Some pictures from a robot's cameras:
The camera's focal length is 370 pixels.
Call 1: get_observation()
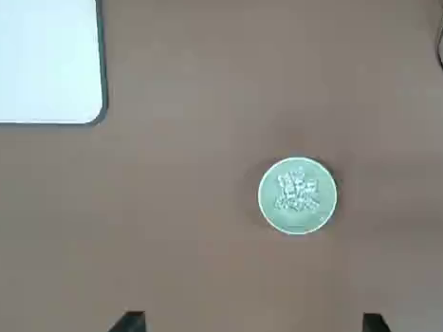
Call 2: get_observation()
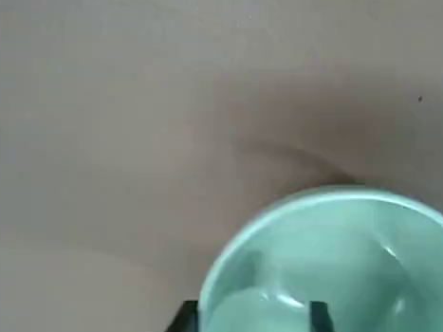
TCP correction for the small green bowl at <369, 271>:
right 0.054 m, up 0.012 m
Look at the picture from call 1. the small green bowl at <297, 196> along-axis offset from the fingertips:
0.442 m
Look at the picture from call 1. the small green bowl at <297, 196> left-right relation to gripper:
right
